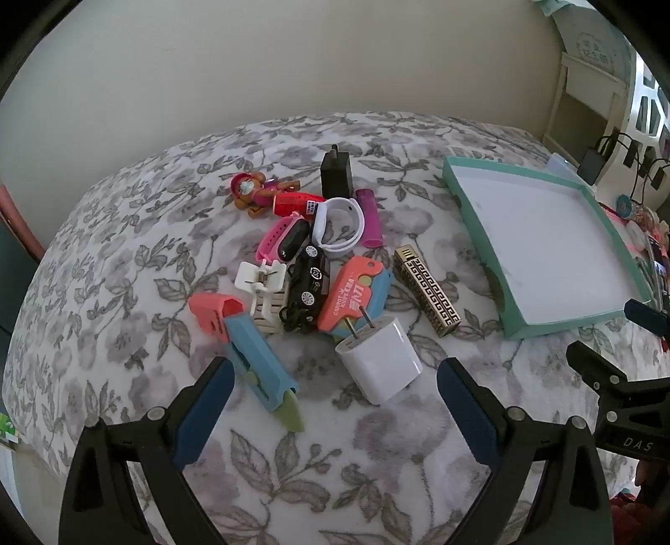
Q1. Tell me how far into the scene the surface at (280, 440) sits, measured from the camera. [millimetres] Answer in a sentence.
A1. Along the camera's viewing axis, the surface at (280, 440) is 151 millimetres out.

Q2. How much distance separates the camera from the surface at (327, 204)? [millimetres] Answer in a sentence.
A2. The distance from the camera to the surface at (327, 204) is 233 millimetres.

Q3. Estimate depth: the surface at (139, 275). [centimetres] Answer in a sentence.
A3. Looking through the camera, the surface at (139, 275) is about 24.5 centimetres away.

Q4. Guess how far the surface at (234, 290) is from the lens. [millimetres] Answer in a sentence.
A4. Seen from the camera, the surface at (234, 290) lies at a depth of 221 millimetres.

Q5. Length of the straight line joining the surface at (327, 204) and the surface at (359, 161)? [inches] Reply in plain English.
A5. Straight-line distance, the surface at (327, 204) to the surface at (359, 161): 5.3 inches.

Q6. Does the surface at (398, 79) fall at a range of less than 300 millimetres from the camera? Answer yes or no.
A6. no

